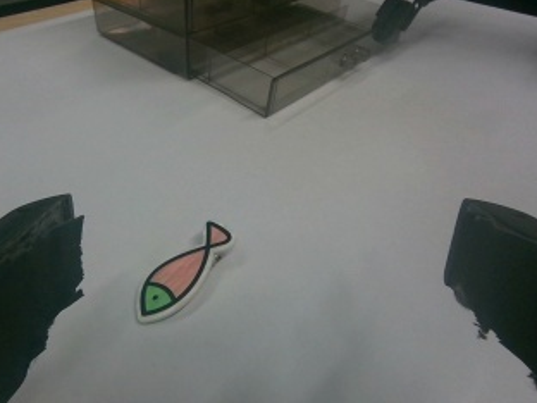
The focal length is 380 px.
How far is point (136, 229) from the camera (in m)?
0.19
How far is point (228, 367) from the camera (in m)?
0.15
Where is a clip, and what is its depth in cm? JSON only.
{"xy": [183, 274], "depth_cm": 16.7}
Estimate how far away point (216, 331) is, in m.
0.16
